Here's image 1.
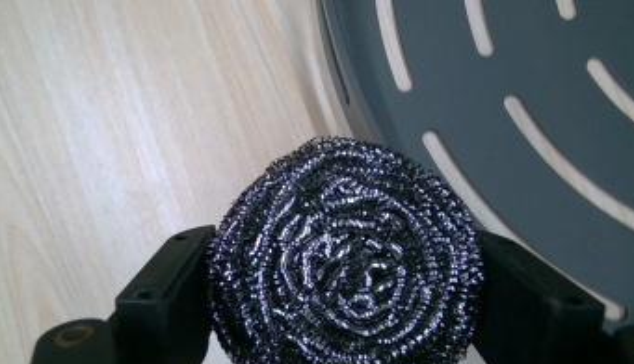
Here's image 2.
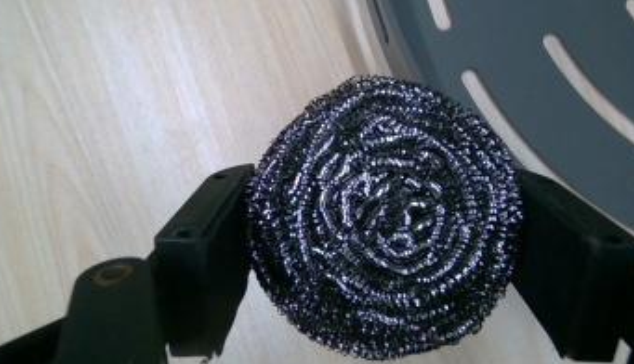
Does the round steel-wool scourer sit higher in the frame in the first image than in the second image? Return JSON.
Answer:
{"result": "no"}
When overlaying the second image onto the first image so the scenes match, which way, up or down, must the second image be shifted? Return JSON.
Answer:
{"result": "down"}
